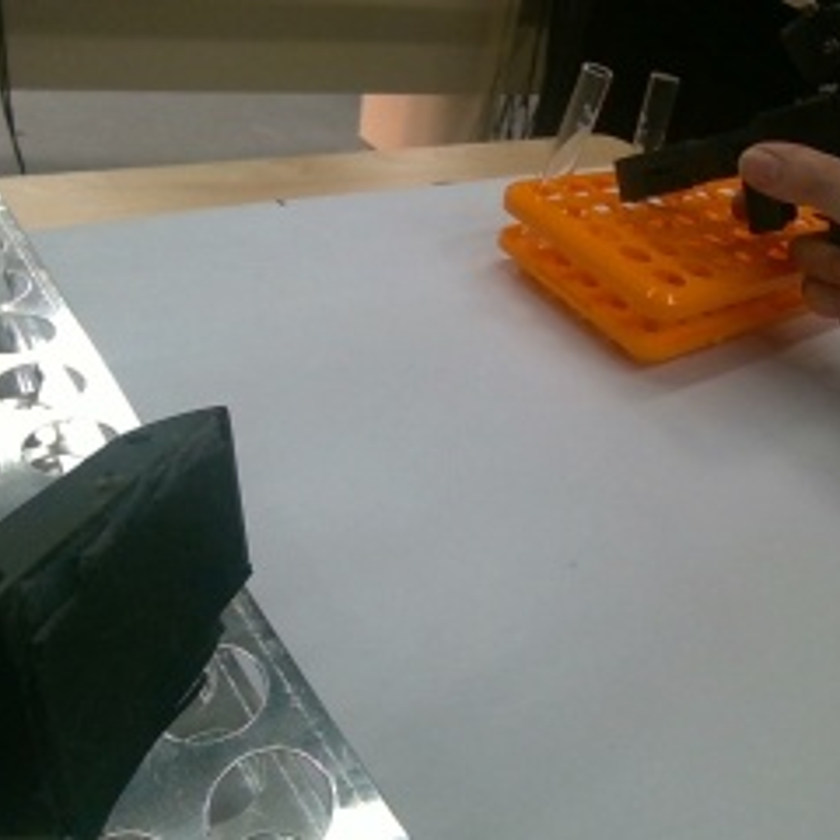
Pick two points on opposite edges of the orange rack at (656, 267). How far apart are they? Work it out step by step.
Actual size ≈ 15.0 cm
Edge pixels: (514, 261), (797, 277)
Size in the image = √((797 - 514)² + (277 - 261)²) = 283 px
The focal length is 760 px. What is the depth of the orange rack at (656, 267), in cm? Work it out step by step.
Depth = focal length · actual size / size in the image = 760 · 15.0 / 283 = 40.3 cm
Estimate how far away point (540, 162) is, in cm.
63.5
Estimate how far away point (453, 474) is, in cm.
29.4
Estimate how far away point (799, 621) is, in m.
0.276
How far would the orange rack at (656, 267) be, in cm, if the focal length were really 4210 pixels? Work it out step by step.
Depth = focal length · actual size / size in the image = 4210 · 15.0 / 283 = 223.1 cm
